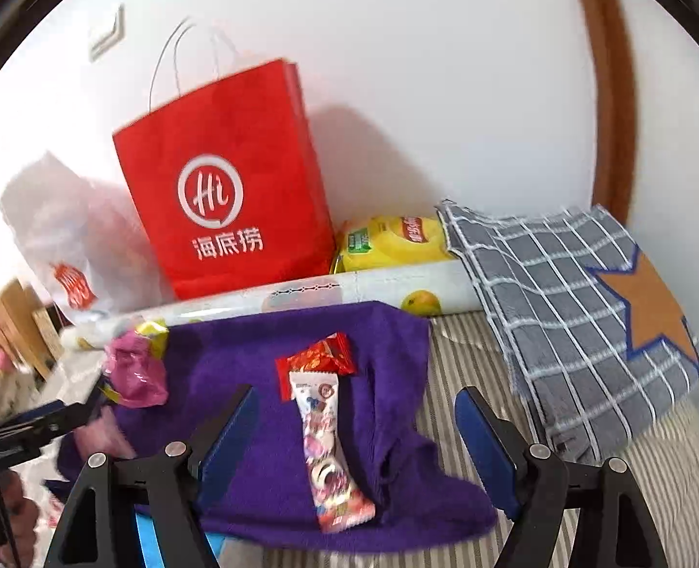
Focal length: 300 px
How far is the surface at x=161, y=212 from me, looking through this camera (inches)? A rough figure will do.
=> 12 inches.
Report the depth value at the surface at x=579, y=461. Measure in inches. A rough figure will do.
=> 5 inches.
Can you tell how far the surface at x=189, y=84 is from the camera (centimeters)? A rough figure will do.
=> 32 centimeters.
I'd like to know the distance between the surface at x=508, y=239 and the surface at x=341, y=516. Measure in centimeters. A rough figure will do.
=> 31 centimeters.
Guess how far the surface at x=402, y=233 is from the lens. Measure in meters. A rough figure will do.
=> 0.37 meters.
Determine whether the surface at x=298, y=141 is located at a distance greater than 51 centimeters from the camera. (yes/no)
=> No.
